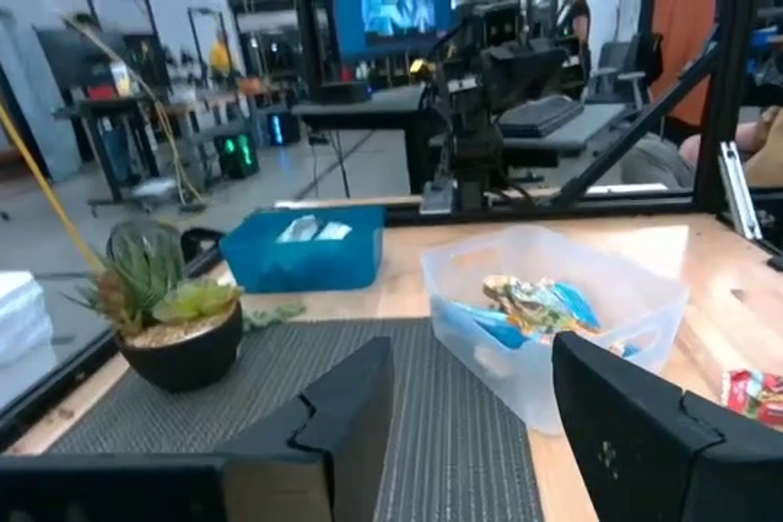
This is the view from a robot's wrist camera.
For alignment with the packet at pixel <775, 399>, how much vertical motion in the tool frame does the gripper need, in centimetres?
Down 14 cm

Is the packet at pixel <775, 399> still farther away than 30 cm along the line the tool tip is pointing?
No

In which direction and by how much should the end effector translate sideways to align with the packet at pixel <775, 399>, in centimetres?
Right 23 cm

